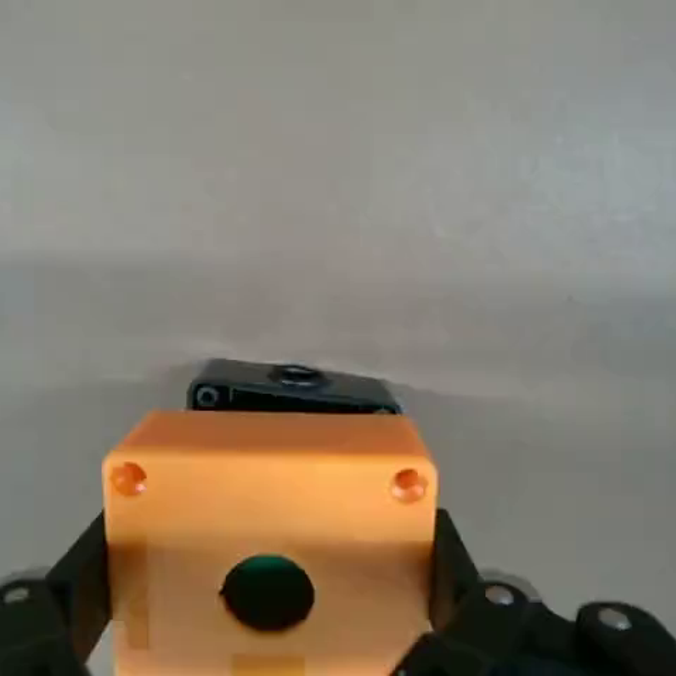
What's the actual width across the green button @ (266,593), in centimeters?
2.1 centimeters
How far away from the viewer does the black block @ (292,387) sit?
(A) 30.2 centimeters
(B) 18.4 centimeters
B
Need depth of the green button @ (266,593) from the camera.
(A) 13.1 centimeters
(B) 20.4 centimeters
A
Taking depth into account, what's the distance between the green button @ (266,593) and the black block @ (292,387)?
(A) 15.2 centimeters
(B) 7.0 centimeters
B
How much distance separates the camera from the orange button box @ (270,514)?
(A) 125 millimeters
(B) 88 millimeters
A
